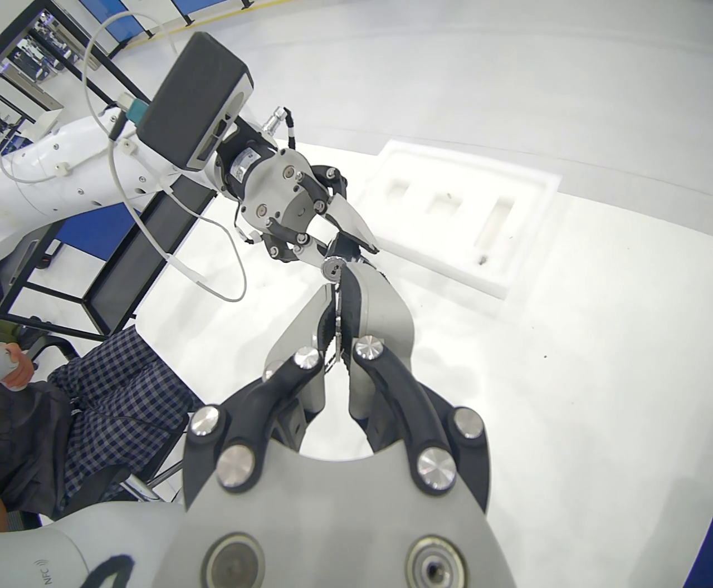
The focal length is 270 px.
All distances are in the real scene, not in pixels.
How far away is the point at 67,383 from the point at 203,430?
3.114 feet

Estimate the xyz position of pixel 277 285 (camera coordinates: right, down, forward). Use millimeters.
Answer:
(-130, 4, 528)

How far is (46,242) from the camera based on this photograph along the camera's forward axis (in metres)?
0.746

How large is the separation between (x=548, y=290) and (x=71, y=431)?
1039 millimetres

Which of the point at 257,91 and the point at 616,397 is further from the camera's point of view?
the point at 257,91

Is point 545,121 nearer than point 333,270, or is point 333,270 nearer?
point 333,270

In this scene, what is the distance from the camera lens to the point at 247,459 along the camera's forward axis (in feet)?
0.190

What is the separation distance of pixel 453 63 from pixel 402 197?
5.297ft

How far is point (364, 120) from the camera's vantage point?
1.529 m

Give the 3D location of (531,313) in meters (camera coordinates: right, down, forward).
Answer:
(0.264, 0.042, 0.358)

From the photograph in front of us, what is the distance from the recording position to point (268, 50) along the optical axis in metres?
2.370

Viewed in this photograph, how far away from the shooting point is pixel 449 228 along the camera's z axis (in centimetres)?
41.3

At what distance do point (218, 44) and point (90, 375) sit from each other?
0.892 metres

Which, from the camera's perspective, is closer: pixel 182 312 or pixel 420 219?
pixel 420 219

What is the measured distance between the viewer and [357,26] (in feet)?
6.564

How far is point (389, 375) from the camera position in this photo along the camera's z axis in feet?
0.261

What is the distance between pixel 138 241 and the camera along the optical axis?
1.157m

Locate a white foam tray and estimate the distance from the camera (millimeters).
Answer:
(464, 224), 408 millimeters

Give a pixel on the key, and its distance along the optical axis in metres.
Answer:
(337, 324), 0.113 metres

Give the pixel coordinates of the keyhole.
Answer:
(334, 269)
